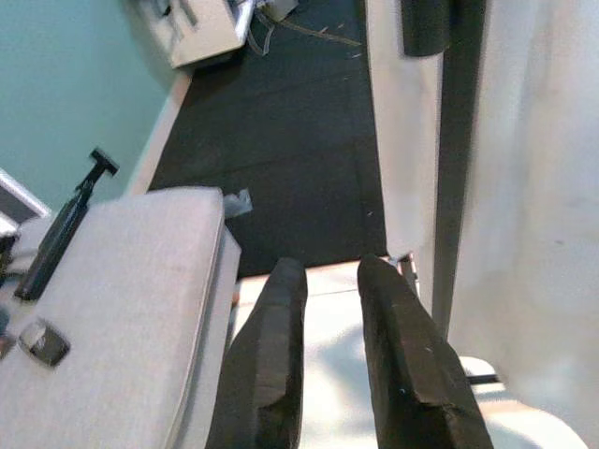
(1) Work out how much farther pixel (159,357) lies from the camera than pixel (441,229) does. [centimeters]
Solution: About 31 centimeters
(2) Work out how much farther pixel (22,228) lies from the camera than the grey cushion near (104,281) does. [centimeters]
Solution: About 15 centimeters
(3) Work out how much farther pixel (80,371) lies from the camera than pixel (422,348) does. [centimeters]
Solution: About 49 centimeters
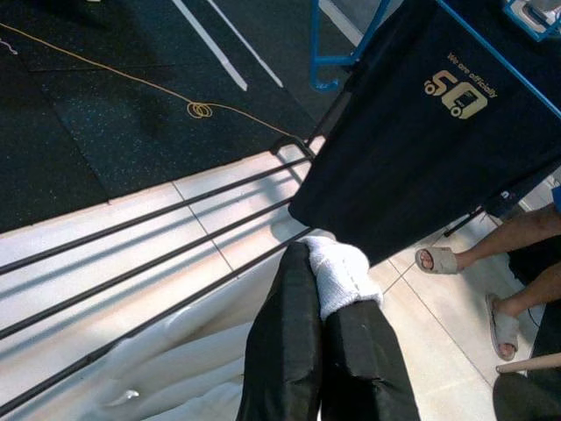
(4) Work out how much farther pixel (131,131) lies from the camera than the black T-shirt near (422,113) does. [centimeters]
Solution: About 27 centimeters
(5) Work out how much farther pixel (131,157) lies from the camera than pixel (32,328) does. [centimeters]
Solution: About 29 centimeters
